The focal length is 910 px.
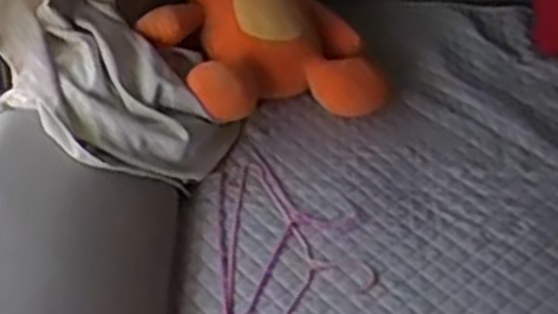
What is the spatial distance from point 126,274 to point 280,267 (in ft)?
0.786

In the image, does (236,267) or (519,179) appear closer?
(236,267)

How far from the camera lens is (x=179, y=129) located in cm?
151.9

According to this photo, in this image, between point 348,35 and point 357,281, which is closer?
point 357,281

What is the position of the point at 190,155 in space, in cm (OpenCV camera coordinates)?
(-15.1, -0.2, 154.5)

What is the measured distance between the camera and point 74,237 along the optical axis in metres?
1.356

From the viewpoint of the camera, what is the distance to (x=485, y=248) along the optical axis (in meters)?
1.497

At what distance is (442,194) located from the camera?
1.591 metres

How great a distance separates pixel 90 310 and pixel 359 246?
43.9 cm

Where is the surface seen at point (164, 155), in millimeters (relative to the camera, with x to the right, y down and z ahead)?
(-192, -2, 1512)

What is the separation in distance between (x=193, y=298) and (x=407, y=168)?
0.478 metres

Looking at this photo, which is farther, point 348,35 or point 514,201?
point 348,35

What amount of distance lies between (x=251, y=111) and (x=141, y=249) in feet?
1.293

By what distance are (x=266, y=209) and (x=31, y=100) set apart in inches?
17.08

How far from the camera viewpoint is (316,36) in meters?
1.739

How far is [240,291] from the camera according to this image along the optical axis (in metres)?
1.396

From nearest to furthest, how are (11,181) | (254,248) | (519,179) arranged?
(11,181) < (254,248) < (519,179)

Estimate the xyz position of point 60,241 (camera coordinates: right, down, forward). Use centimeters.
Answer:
(-32.6, 12.7, 133.5)

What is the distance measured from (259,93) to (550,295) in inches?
24.52

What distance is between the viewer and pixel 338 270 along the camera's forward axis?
4.699ft

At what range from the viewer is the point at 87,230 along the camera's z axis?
1.377m

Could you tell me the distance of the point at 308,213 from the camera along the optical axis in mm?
1532

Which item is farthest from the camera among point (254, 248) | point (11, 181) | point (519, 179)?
point (519, 179)
